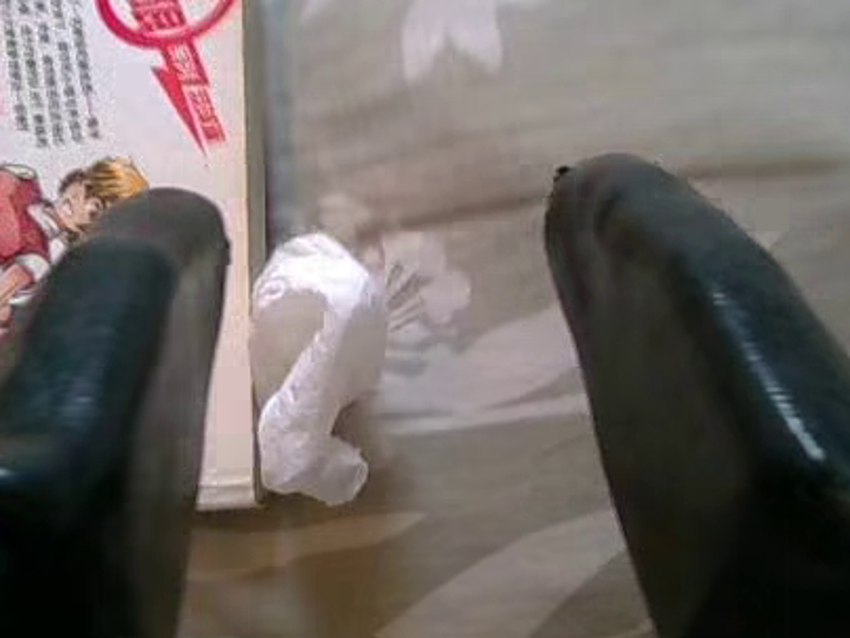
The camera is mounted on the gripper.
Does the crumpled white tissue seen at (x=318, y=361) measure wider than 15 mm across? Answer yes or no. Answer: Yes
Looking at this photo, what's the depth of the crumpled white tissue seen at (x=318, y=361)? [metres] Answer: Around 0.150 m
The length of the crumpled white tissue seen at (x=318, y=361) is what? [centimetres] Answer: Around 5.0 cm
